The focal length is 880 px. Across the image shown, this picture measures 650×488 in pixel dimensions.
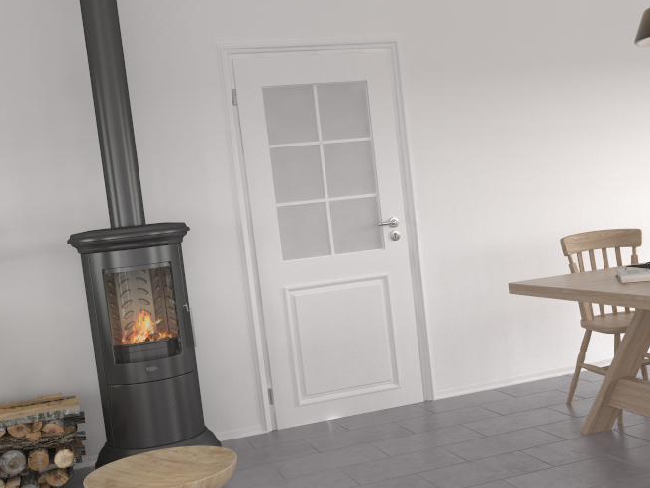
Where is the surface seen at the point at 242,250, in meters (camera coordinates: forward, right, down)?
(4.72, -0.44, 0.04)

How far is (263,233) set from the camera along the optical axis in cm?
477

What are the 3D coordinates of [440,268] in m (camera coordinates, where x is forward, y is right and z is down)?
(5.06, 0.67, 0.14)

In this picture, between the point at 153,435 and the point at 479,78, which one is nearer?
the point at 153,435

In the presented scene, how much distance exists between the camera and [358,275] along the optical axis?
492 cm

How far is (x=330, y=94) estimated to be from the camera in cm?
490

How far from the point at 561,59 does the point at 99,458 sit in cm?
347

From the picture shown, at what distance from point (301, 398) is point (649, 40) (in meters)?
2.55

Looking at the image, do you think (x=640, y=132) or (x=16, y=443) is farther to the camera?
(x=640, y=132)

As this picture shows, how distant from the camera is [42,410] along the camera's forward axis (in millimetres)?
3906

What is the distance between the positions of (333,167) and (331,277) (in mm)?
609

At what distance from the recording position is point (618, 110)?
5.41m

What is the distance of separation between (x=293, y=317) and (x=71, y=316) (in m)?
1.15

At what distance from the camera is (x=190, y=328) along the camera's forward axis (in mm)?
4191

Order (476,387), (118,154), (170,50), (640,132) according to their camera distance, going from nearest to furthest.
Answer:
(118,154), (170,50), (476,387), (640,132)

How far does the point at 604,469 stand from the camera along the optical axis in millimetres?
3449

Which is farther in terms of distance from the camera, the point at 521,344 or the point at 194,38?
the point at 521,344

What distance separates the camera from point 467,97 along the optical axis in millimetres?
5110

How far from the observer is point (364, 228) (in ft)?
16.3

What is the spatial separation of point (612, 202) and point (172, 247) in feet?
9.30

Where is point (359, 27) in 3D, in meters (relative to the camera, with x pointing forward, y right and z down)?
(4.92, 0.19, -1.20)

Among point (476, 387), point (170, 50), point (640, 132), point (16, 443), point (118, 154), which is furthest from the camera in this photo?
point (640, 132)

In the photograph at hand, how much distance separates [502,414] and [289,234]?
1499 mm
